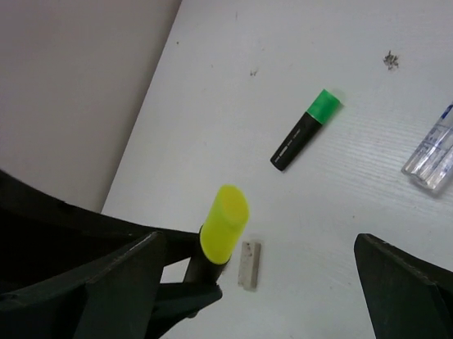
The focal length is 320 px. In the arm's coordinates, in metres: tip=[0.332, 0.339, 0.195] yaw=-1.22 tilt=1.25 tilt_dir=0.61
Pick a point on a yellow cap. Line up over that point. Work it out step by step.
Yellow cap: at (222, 229)
Spot straight below the gripper: (389, 268)
Offset right in the picture ≈ -0.012 m
Offset up in the picture ≈ 0.004 m
Picture right, in the arm's axes = (cos(yaw), sin(yaw)) = (cos(-1.22), sin(-1.22)) = (0.344, -0.939)
Picture up, in the arm's axes = (-sin(yaw), cos(yaw)) = (0.939, 0.344)
Move = offset right × picture right + offset up × picture up = -0.012 × (0.344, -0.939) + 0.004 × (0.939, 0.344) = (0.000, 0.013) m
New position = tip + move = (0.332, 0.339) + (0.000, 0.013) = (0.332, 0.352) m
Distance to move = √(0.000² + 0.013²) = 0.013 m
Lined up before the move (within 0.02 m)? 0.013 < 0.02, so yes
